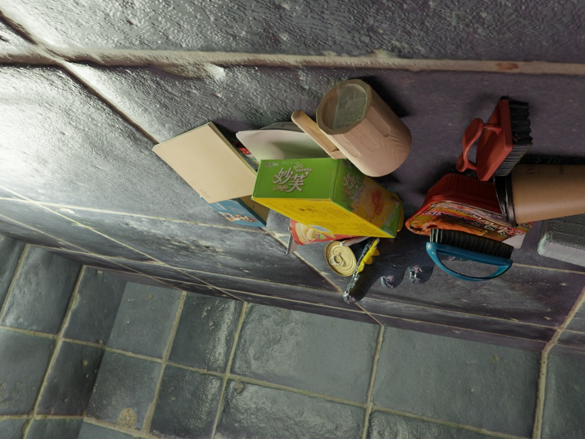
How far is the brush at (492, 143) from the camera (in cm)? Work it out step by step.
Edge pixels: (501, 98), (501, 176)
True span across the view ≈ 9.8 cm
Span in pixels = 176 - 98 = 78 px
Focal length ≈ 570 px
Distance = focal length · true span / span in pixels = 570 · 9.8 / 78 = 71.6 cm
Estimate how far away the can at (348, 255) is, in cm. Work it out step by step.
Edge pixels: (328, 264), (372, 238)
True span across the view ≈ 10.3 cm
Span in pixels = √((372 - 328)² + (264 - 238)²) = 51 px
Distance = focal length · true span / span in pixels = 570 · 10.3 / 51 = 115.1 cm
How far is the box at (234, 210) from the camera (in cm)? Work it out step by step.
Edge pixels: (207, 203), (268, 214)
True span across the view ≈ 12.8 cm
Span in pixels = √((268 - 207)² + (214 - 203)²) = 62 px
Distance = focal length · true span / span in pixels = 570 · 12.8 / 62 = 117.7 cm
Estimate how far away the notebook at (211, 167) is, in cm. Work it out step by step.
Edge pixels: (180, 134), (243, 197)
True span across the view ≈ 15.5 cm
Span in pixels = √((243 - 180)² + (197 - 134)²) = 89 px
Distance = focal length · true span / span in pixels = 570 · 15.5 / 89 = 99.3 cm
